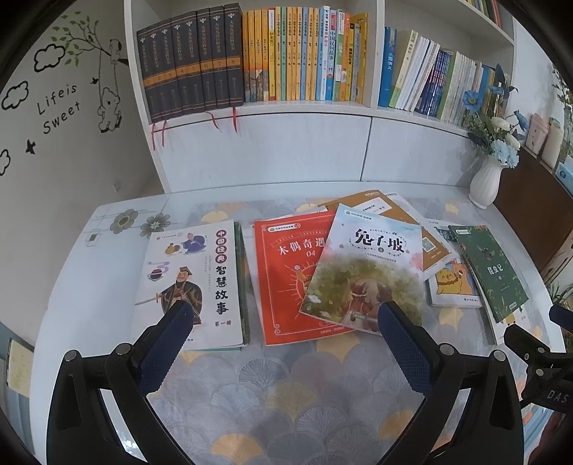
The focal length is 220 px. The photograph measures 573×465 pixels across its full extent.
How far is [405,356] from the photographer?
72 mm

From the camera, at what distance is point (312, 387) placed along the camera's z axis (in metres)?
0.208

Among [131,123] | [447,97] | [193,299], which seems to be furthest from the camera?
[131,123]

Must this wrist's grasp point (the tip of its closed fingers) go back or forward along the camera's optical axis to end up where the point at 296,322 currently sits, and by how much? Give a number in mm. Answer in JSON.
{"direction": "forward", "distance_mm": 126}

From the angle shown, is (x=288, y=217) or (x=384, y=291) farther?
(x=288, y=217)

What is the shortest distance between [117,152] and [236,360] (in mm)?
2016

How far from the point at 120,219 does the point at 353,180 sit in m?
0.595

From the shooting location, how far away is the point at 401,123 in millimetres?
400

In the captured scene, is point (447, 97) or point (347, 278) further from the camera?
point (447, 97)

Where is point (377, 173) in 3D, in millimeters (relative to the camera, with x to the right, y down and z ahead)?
(234, -163, 501)

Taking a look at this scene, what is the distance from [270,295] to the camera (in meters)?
0.284

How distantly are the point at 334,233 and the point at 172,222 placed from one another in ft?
1.065

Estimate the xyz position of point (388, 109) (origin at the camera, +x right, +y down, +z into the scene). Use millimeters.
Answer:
(234, -290, 393)

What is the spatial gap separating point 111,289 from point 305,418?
374 millimetres

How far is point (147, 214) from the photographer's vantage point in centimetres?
44.3

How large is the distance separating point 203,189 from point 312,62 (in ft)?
1.255

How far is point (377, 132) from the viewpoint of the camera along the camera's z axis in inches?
16.53

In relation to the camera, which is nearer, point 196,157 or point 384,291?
point 384,291

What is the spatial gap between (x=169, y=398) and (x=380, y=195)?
518 mm

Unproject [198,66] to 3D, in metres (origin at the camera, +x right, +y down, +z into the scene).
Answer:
(-0.165, -0.330, 0.302)

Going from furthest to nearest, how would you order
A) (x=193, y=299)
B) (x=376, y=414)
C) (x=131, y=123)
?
(x=131, y=123) > (x=193, y=299) > (x=376, y=414)

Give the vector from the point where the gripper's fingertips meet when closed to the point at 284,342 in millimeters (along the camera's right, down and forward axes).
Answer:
(0, 88, 108)

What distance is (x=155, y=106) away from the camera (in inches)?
13.48

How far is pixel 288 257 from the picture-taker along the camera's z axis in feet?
1.085

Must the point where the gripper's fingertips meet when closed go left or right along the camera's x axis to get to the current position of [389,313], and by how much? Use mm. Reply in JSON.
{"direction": "right", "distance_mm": 51}

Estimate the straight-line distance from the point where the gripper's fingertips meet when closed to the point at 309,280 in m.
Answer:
0.175

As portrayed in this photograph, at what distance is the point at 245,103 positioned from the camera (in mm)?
398
